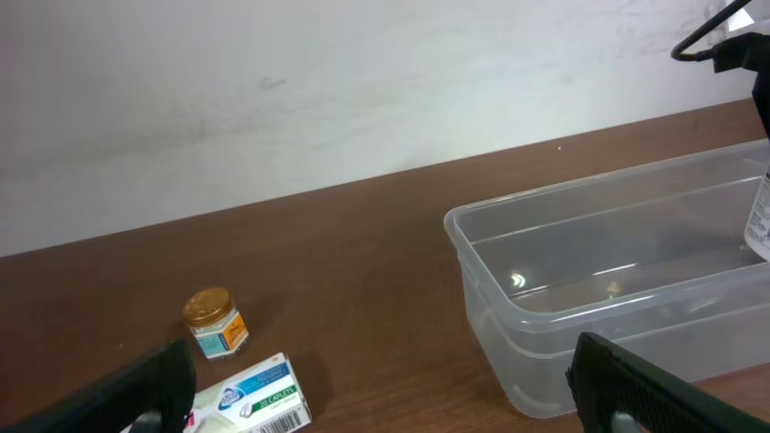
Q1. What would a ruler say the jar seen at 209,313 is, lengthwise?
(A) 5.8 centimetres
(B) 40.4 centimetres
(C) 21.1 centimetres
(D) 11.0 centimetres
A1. A

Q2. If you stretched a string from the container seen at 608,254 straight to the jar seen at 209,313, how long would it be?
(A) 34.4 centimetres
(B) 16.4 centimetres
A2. A

